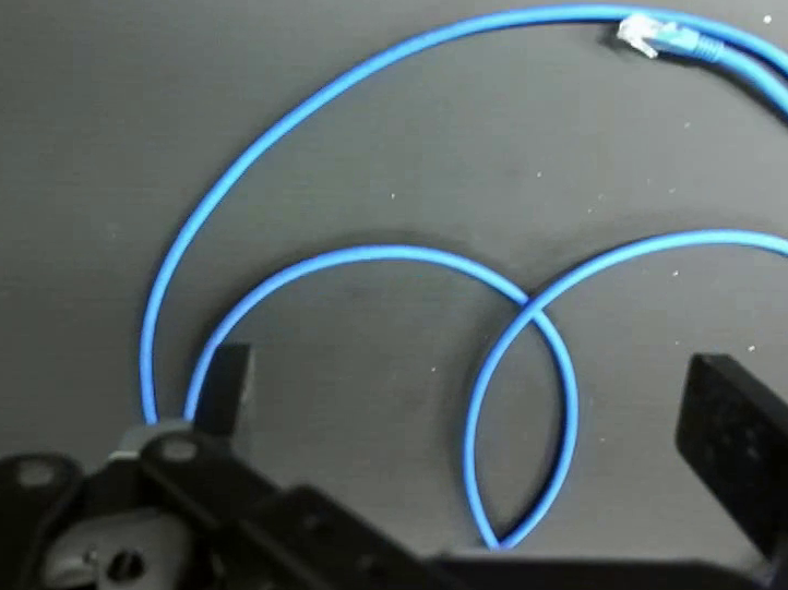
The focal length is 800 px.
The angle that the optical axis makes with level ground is 70°.
